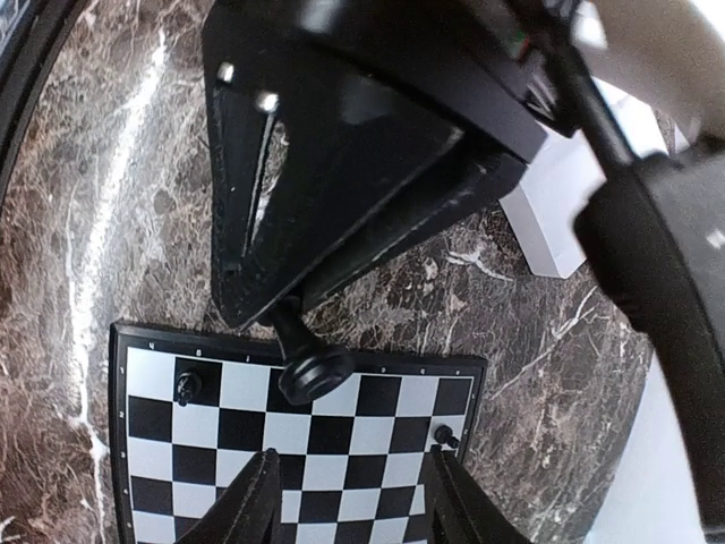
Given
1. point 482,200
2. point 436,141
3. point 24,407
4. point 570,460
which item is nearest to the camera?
point 436,141

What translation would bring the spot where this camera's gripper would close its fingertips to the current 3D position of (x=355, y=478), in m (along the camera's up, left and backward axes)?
(-0.104, -0.002, -0.173)

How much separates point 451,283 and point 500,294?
0.168ft

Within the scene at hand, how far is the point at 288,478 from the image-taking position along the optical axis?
0.251m

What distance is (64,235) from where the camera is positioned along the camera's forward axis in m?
0.217

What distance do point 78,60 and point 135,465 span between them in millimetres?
297

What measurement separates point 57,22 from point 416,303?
36.8 cm

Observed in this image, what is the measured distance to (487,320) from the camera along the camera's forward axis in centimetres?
31.3

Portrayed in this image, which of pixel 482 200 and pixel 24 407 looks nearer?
pixel 482 200

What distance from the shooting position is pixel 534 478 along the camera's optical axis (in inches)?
13.54

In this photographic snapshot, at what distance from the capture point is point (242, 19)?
0.207 feet

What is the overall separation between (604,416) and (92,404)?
1.685ft

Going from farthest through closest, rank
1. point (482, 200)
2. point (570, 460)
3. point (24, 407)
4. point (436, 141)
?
point (570, 460) > point (24, 407) > point (482, 200) > point (436, 141)

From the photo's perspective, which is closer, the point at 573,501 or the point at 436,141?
the point at 436,141

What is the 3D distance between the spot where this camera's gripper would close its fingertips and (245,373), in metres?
0.164

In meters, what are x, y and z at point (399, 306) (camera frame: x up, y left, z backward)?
(-0.025, -0.035, -0.289)

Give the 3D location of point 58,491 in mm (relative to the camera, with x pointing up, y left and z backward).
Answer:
(-173, 233, -213)

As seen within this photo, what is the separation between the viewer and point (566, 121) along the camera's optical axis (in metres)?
0.084

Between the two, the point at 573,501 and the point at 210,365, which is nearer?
the point at 210,365

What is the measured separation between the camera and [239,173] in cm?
9.1

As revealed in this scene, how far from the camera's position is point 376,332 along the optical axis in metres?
0.285

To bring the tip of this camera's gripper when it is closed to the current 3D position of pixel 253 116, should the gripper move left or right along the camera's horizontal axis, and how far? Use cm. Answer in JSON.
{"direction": "left", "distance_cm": 2.4}

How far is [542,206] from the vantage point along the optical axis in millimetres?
326

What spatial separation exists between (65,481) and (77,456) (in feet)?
0.099

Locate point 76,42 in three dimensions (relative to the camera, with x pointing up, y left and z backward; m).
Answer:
(0.175, 0.210, -0.208)

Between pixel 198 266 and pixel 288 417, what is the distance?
0.388ft

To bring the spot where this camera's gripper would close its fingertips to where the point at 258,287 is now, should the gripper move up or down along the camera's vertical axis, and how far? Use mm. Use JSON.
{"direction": "up", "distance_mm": 49}
